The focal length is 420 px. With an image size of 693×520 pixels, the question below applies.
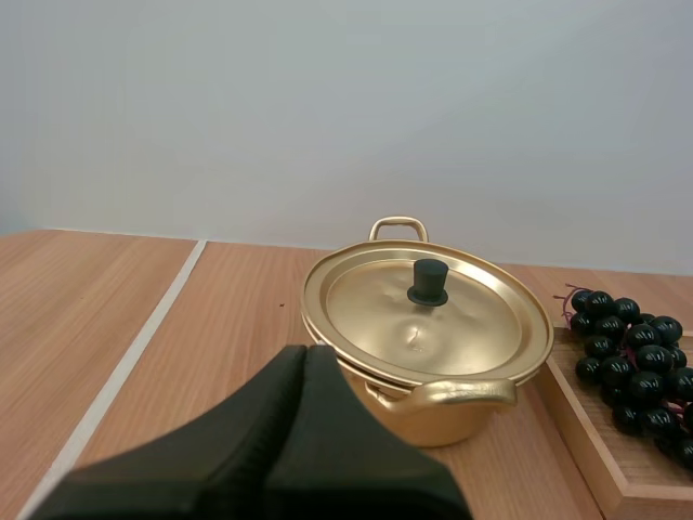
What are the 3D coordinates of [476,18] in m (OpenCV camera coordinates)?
(0.112, -0.219, 0.381)

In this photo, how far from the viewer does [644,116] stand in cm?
42.5

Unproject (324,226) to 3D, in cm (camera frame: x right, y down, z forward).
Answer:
(-3.4, -3.7, 48.5)

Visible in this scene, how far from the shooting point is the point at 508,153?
1.454 ft

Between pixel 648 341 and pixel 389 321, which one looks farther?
pixel 648 341

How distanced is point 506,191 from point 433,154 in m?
0.09

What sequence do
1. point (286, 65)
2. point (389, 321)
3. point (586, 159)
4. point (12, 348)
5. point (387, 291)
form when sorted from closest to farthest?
1. point (389, 321)
2. point (387, 291)
3. point (12, 348)
4. point (286, 65)
5. point (586, 159)

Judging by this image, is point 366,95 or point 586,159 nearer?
point 366,95

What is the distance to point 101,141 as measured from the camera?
43.4 centimetres

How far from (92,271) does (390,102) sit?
1.116 ft

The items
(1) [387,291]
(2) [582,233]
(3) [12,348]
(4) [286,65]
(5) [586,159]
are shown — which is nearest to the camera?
(1) [387,291]

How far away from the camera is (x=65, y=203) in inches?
18.39

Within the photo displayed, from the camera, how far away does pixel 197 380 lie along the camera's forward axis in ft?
1.00

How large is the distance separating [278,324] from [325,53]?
0.26m

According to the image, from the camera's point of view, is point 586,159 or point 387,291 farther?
point 586,159

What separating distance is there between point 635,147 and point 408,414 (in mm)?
402

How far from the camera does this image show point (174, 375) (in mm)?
307

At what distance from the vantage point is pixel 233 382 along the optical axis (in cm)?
30.6

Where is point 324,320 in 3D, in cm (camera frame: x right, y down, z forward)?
(-1.8, 3.8, 26.0)

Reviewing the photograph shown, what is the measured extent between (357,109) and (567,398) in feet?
1.03

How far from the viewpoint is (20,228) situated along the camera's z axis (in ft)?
1.58

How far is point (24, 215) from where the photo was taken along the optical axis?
1.554 ft

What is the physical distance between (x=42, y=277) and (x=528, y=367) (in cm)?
42.8
